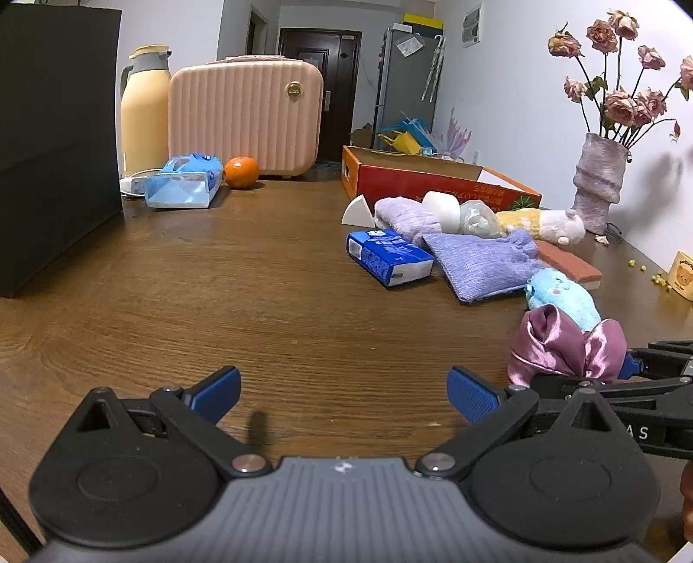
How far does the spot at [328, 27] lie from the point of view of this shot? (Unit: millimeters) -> About 3550 millimeters from the camera.
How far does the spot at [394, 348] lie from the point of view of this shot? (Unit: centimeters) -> It's 22 centimeters away.
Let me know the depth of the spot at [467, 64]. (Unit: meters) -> Roughly 1.87 meters from the viewpoint.
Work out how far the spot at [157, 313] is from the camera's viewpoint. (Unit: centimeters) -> Approximately 22 centimeters.
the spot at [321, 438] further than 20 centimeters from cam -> No
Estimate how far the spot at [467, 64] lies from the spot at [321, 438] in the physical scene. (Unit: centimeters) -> It's about 264 centimeters.
